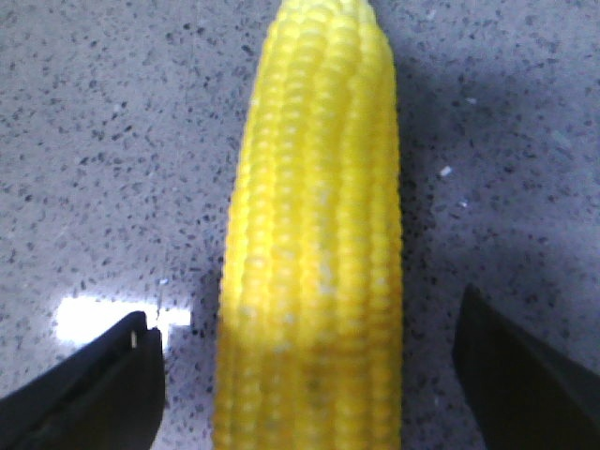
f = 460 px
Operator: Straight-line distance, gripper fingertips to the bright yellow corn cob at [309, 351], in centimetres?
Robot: 1.1 cm
